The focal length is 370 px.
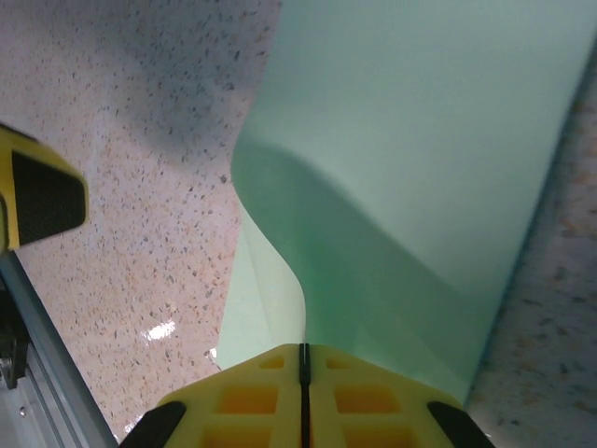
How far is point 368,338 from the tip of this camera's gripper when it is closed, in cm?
2.6

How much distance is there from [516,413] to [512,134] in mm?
66

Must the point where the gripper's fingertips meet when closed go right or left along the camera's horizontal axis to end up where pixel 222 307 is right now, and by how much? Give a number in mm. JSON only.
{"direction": "left", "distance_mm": 34}

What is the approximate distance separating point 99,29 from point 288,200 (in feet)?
0.607

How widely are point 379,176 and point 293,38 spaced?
0.059 meters

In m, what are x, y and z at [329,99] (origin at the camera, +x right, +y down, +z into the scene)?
(0.009, -0.041, 0.116)

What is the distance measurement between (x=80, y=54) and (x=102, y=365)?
0.671 ft

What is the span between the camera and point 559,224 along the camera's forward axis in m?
0.079

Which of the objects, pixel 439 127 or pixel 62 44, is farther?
pixel 62 44

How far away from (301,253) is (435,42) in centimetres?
7.4

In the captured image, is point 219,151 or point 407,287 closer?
point 407,287

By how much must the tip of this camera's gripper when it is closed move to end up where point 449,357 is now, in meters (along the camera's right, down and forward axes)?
(0.038, -0.001, 0.002)

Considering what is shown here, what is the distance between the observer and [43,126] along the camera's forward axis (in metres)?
0.290

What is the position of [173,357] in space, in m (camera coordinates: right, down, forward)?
(-0.063, 0.064, 0.181)

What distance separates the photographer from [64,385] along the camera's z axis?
285 millimetres

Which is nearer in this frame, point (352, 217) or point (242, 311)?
point (352, 217)

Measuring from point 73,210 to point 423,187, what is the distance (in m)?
0.102

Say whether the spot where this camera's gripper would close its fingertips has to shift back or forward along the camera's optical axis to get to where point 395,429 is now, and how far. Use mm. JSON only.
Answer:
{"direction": "back", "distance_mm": 37}

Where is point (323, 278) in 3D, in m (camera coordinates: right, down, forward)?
(0.008, 0.017, 0.120)

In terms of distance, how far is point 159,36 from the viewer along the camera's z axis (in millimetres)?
177

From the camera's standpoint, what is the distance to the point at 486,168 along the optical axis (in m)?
0.088

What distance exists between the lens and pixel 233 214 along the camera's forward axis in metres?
0.147

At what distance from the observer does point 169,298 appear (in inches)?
7.13

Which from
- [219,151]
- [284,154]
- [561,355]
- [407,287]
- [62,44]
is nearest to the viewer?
[561,355]

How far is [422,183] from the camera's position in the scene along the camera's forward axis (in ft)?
0.320

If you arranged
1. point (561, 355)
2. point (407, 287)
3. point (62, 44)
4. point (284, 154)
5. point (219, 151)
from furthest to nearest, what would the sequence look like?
1. point (62, 44)
2. point (219, 151)
3. point (284, 154)
4. point (407, 287)
5. point (561, 355)

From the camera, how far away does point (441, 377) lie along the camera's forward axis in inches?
3.78
